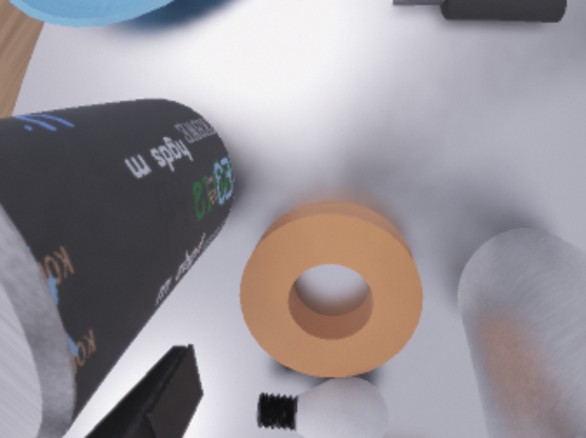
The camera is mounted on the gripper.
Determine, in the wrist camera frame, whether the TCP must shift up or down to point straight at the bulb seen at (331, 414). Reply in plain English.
That's a move down.
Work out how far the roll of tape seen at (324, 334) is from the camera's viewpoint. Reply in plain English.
I'd say 17.2 cm.
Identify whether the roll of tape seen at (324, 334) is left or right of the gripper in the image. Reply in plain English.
Left, I think.
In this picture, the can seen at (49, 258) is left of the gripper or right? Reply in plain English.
Left, I think.
